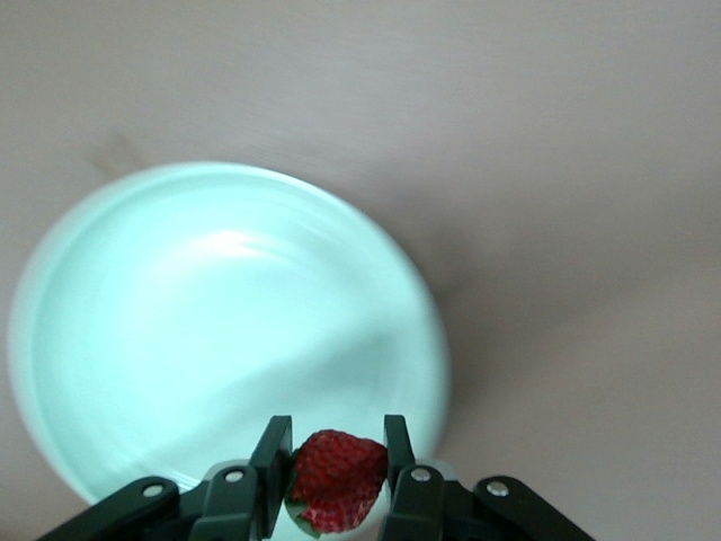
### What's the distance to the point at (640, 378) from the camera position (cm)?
It's 23.2 centimetres away.

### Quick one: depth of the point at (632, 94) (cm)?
The depth is 20.4 centimetres.

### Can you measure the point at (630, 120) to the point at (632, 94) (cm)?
About 1.2 centimetres apart.

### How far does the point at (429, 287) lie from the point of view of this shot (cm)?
Its depth is about 22.1 centimetres.

